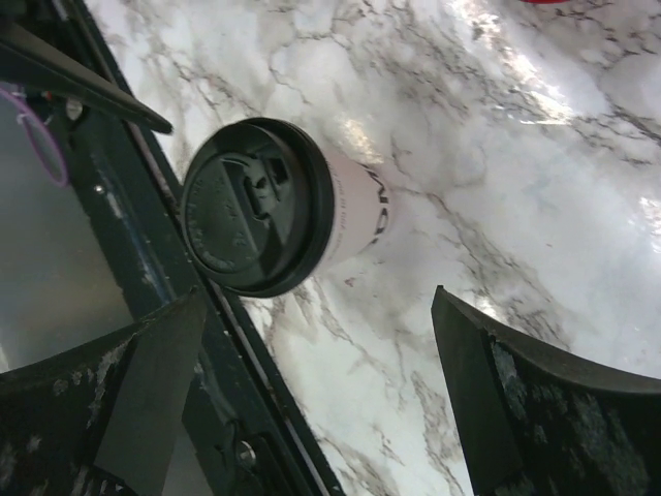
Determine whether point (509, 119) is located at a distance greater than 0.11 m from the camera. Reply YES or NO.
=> YES
